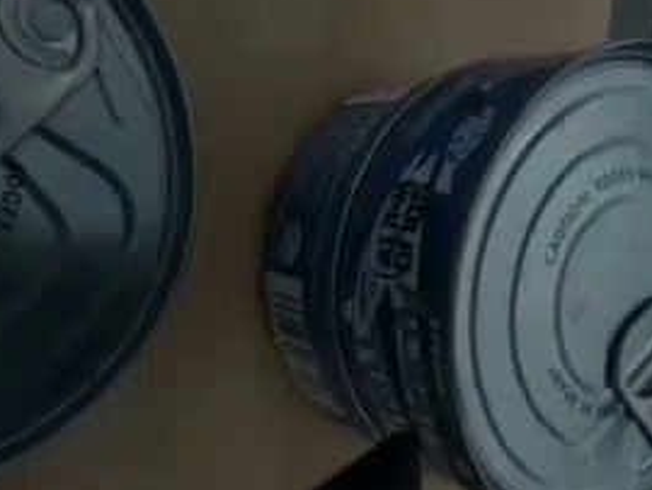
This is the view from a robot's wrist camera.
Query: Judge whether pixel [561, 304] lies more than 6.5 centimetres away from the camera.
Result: Yes.
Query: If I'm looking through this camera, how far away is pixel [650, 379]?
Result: Approximately 13.1 centimetres.
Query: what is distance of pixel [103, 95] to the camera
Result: Approximately 12.1 centimetres.
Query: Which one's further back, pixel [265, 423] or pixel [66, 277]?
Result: Pixel [265, 423].
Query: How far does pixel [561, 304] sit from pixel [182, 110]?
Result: Approximately 6.5 centimetres.
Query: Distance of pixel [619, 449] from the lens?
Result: Approximately 13.0 centimetres.
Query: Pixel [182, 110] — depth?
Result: Approximately 12.7 centimetres.
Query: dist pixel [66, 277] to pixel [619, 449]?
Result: Approximately 9.3 centimetres.
